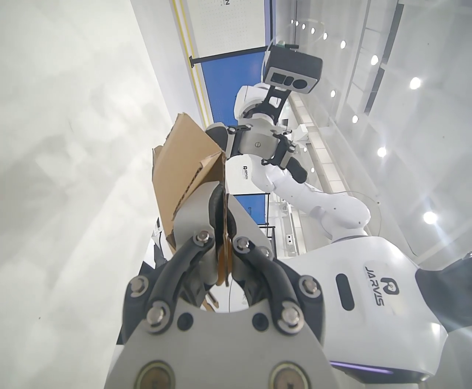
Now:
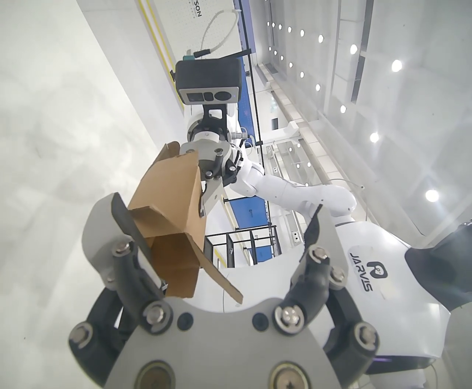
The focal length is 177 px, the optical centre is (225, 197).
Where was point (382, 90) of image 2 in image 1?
[397, 106]
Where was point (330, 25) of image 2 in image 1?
[355, 33]
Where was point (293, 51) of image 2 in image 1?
[313, 53]
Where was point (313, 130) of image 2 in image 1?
[322, 136]
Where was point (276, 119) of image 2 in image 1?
[287, 120]
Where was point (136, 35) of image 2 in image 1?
[159, 15]
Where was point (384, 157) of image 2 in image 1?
[389, 172]
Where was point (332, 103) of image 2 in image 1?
[345, 112]
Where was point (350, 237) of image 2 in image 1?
[364, 250]
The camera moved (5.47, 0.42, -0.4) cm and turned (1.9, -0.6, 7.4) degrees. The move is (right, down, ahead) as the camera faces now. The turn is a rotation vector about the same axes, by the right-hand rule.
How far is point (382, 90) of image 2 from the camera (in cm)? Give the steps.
In image 1: (397, 106)
Lens distortion: too large to triangulate
Depth ≈ 327.1 cm
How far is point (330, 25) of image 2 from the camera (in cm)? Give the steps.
In image 1: (355, 33)
Lens distortion: too large to triangulate
Depth ≈ 374.0 cm
